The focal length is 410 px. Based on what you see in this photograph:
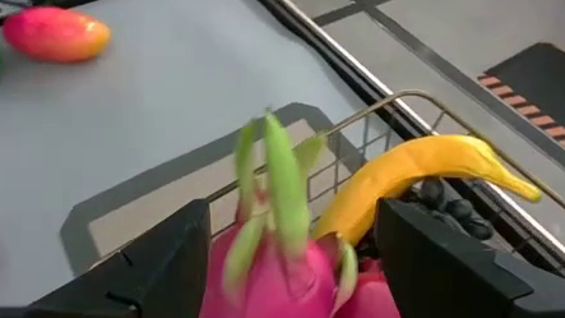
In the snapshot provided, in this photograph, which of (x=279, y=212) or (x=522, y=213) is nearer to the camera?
(x=279, y=212)

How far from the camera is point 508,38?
1931 millimetres

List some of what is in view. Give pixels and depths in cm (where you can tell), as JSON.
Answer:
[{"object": "basket", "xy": [407, 104]}, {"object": "pink dragon fruit", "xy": [273, 295], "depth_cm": 22.0}, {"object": "yellow banana", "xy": [420, 173], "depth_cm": 30.0}]

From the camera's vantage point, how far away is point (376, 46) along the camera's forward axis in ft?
6.039

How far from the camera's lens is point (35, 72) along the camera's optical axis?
475 mm

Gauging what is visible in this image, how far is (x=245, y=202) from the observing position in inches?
8.47

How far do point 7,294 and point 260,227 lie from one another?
25.8cm

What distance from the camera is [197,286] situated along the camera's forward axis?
0.091m

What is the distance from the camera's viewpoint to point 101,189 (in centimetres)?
39.4

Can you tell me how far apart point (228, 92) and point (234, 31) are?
11.2cm

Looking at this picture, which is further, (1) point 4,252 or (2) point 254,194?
(1) point 4,252

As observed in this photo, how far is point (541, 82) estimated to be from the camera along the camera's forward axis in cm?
177.7

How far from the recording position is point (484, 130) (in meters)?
1.595

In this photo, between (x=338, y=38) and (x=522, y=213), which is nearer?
(x=522, y=213)

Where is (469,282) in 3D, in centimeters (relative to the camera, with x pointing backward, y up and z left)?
(-6.9, -2.0, -3.1)

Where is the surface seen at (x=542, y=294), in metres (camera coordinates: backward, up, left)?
(-0.063, -0.020, -0.038)

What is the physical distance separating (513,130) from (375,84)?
4.475 feet

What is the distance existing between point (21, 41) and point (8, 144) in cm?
13.1
